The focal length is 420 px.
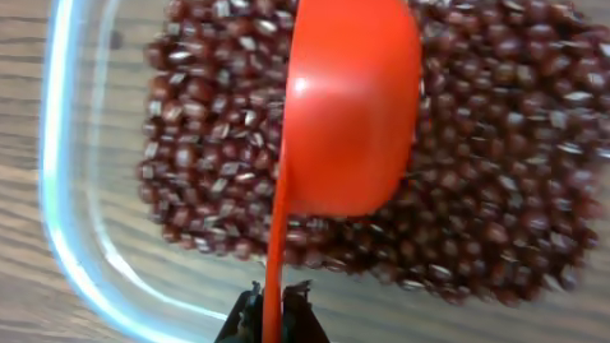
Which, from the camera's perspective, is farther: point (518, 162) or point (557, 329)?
point (557, 329)

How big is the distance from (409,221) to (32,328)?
18.0 centimetres

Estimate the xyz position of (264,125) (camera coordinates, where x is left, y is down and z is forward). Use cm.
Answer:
(1.2, -1.4, 12.4)

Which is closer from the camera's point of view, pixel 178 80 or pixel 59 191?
pixel 178 80

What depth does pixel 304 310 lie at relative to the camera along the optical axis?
8.2cm

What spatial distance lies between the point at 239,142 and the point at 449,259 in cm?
7.5

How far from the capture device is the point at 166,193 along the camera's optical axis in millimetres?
127

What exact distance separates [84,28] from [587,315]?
0.229m

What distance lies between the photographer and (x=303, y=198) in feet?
0.325

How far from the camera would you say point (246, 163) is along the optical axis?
126 mm

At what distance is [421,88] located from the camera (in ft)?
0.433

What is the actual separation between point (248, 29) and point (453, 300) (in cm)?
10.2

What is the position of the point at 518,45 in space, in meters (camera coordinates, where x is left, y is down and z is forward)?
(-0.059, -0.035, 0.116)

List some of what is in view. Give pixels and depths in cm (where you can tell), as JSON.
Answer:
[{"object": "clear tub", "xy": [70, 191]}, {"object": "orange scoop", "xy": [343, 102], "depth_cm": 9.1}]

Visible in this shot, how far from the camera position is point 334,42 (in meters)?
0.093

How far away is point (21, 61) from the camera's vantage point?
177mm

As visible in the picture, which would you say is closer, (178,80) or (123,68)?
(178,80)

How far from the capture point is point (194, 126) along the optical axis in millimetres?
125
